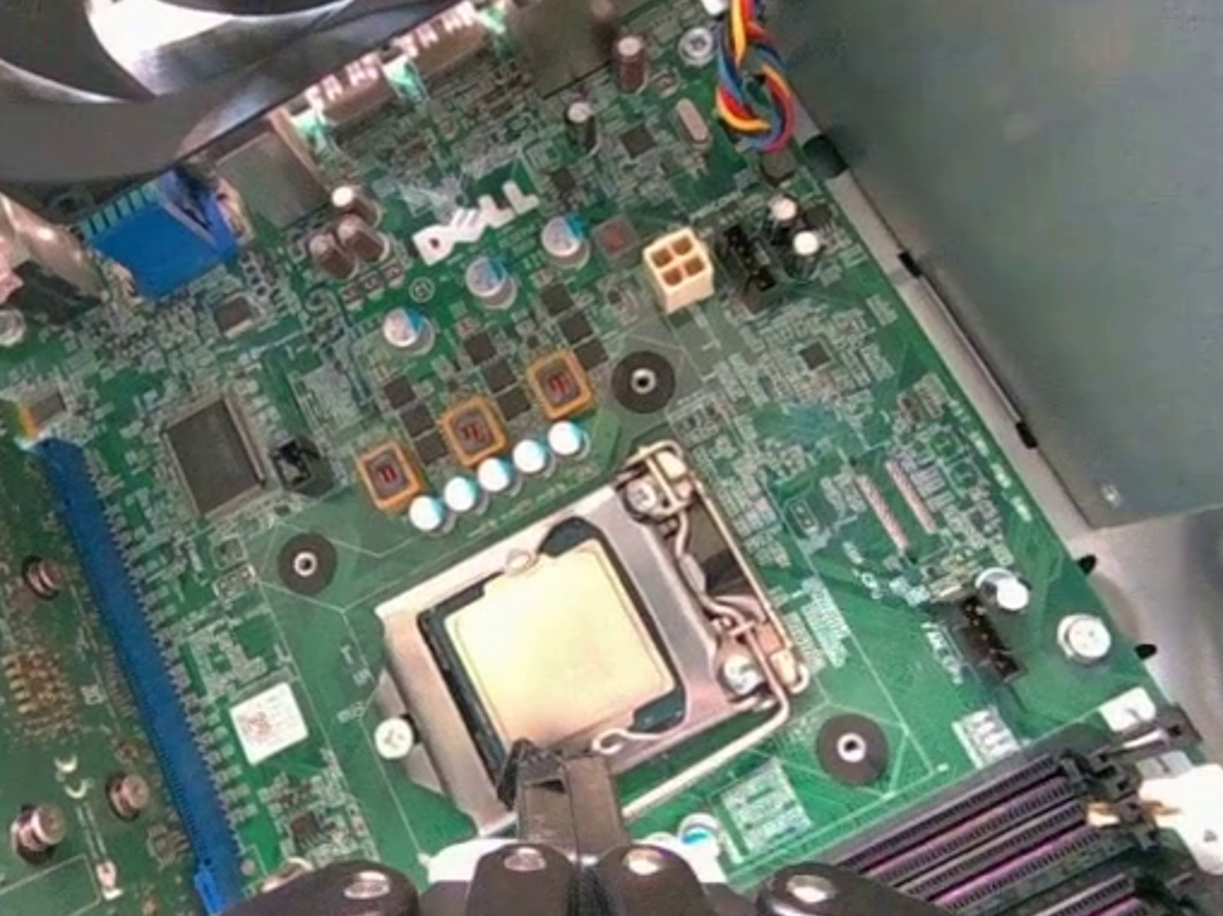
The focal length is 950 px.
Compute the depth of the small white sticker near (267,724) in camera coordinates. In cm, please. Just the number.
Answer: 18.4
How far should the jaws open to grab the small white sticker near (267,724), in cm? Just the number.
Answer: 1.3
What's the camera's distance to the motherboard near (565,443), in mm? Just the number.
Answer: 177
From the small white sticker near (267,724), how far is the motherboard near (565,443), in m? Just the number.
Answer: 0.080
